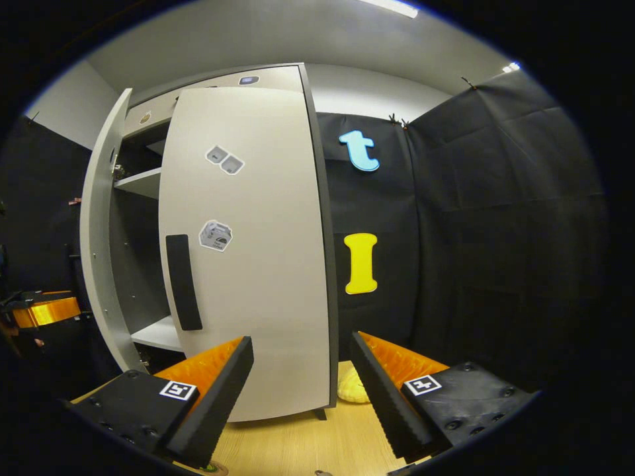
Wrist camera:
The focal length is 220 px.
Relative to the camera, the spot at pixel column 418, row 141 is deeper than the spot at pixel column 219, row 274 by 686 mm.
Between the spot at pixel column 346, row 379 and the spot at pixel column 384, row 240, the distance is 744 mm.
Behind the spot at pixel column 346, row 379, at a greater camera distance, sits the spot at pixel column 384, row 240, by 478 mm.
The white shelf at column 141, row 182 has a depth from the camera of 360 mm.
Between the spot at pixel column 340, row 397 and the spot at pixel column 317, row 334, the one lying at greater depth is the spot at pixel column 340, row 397.
Between the spot at pixel column 340, row 397 and the white shelf at column 141, row 182, the distance is 930 mm.
The camera sees the spot at pixel column 323, row 375 at a depth of 354 mm.
